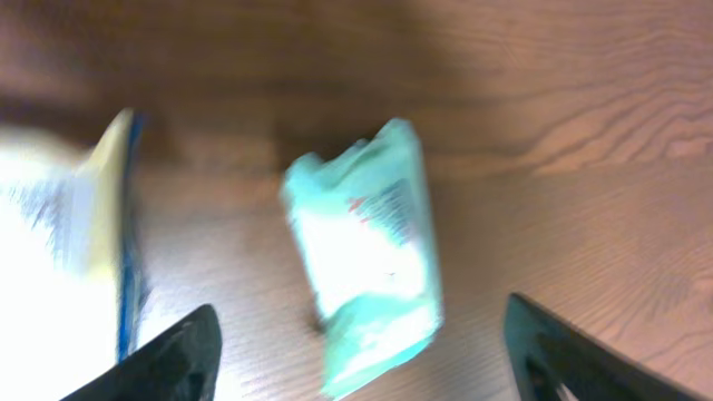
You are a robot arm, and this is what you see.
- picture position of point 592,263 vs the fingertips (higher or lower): higher
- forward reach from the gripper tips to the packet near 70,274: 1.1 cm
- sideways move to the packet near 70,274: left by 8.0 cm
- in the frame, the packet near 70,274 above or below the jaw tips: above
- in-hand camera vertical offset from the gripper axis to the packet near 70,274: up by 0.9 cm
